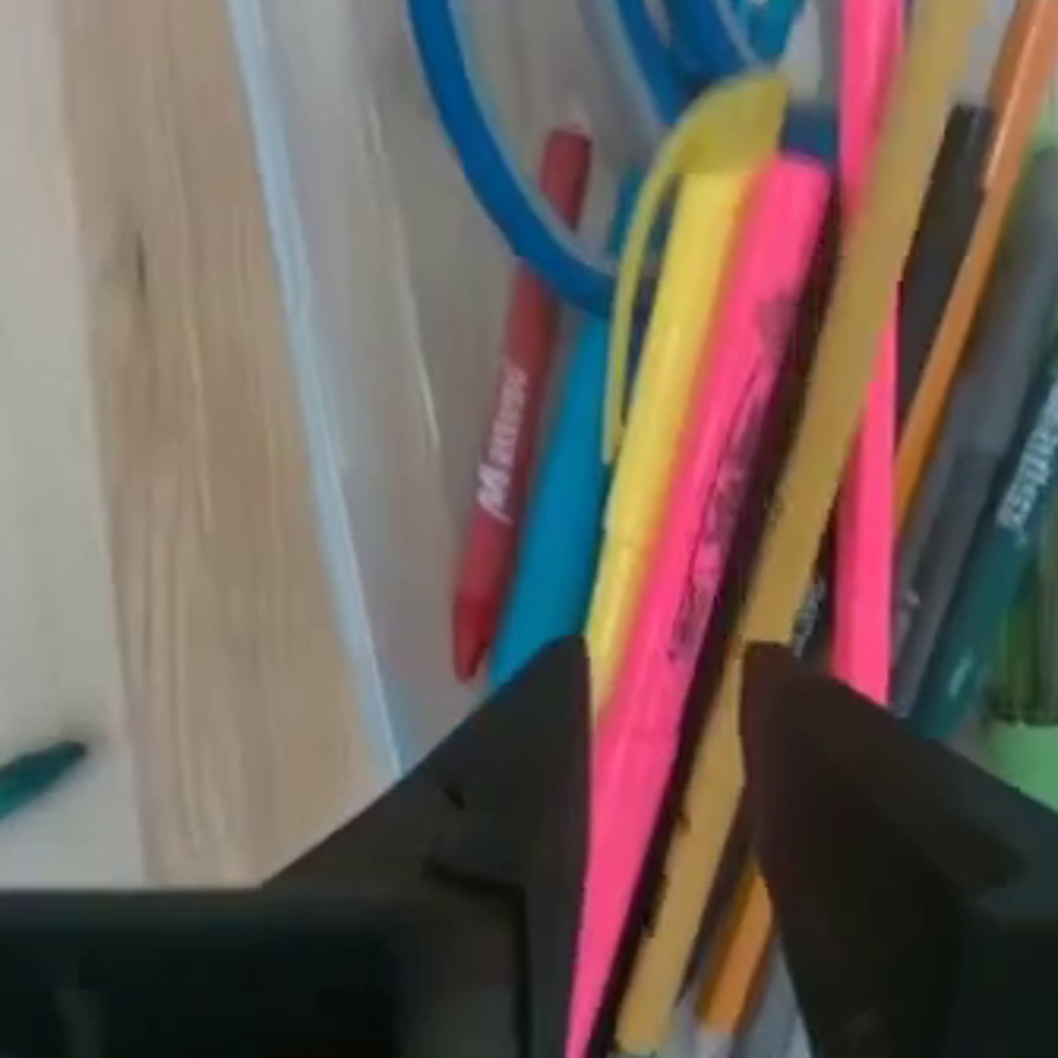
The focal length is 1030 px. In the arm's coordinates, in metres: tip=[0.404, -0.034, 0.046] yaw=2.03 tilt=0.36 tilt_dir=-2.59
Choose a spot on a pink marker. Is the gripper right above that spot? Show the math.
Pink marker: pixel (702, 529)
Where the gripper would land: (658, 646)
Error right in the image: about 0.006 m
Error up in the image: about 0.015 m
Image right, in the arm's axes = (cos(yaw), sin(yaw)) = (cos(2.03), sin(2.03)) = (-0.443, 0.896)
Image up, in the arm's axes = (-sin(yaw), cos(yaw)) = (-0.896, -0.443)
Move = error right * image right + error up * image up = 0.006 * (-0.443, 0.896) + 0.015 * (-0.896, -0.443) = (-0.016, -0.001) m
Goal = tip + move = (0.404, -0.034) + (-0.016, -0.001) = (0.388, -0.035) m
Distance to move = sqrt((-0.016)^2 + (-0.001)^2) = 0.016 m
Lined up (within 0.02 m)? 0.016 < 0.02, so yes
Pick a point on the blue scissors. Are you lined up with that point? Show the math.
Blue scissors: pixel (611, 48)
Where the gripper would land: (658, 646)
Error right in the image: about -0.005 m
Error up in the image: about 0.084 m
Image right, in the arm's axes = (cos(yaw), sin(yaw)) = (cos(2.03), sin(2.03)) = (-0.443, 0.896)
Image up, in the arm's axes = (-sin(yaw), cos(yaw)) = (-0.896, -0.443)
Move = error right * image right + error up * image up = -0.005 * (-0.443, 0.896) + 0.084 * (-0.896, -0.443) = (-0.073, -0.042) m
Goal = tip + move = (0.404, -0.034) + (-0.073, -0.042) = (0.331, -0.076) m
Distance to move = sqrt((-0.073)^2 + (-0.042)^2) = 0.084 m
Lined up (within 0.02 m)? 0.084 >= 0.02, so no
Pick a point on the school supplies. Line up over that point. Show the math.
School supplies: pixel (914, 402)
Where the gripper would land: (658, 646)
Error right in the image: about 0.035 m
Error up in the image: about 0.032 m
Image right, in the arm's axes = (cos(yaw), sin(yaw)) = (cos(2.03), sin(2.03)) = (-0.443, 0.896)
Image up, in the arm's axes = (-sin(yaw), cos(yaw)) = (-0.896, -0.443)
Move = error right * image right + error up * image up = 0.035 * (-0.443, 0.896) + 0.032 * (-0.896, -0.443) = (-0.044, 0.017) m
Goal = tip + move = (0.404, -0.034) + (-0.044, 0.017) = (0.360, -0.017) m
Distance to move = sqrt((-0.044)^2 + 0.017^2) = 0.047 m
Lined up to begin with (within 0.02 m)? 0.047 >= 0.02, so no
